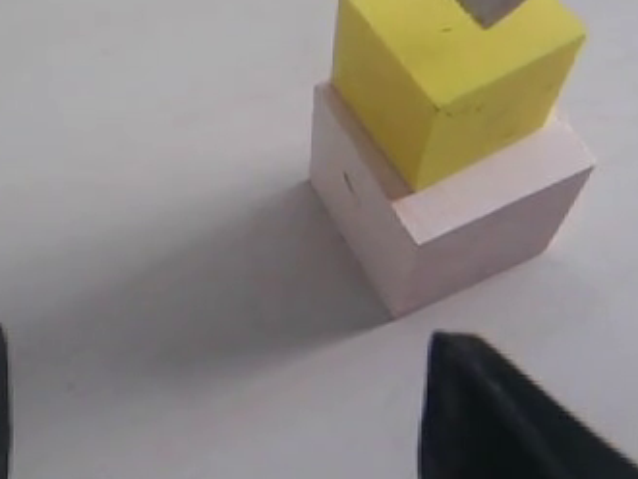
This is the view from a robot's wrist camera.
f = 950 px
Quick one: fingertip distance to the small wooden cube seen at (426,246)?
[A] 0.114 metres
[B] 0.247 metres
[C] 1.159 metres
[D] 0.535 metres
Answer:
B
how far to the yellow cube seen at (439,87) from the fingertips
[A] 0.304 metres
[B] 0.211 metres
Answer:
B
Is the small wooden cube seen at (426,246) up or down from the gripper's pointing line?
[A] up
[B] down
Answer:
B
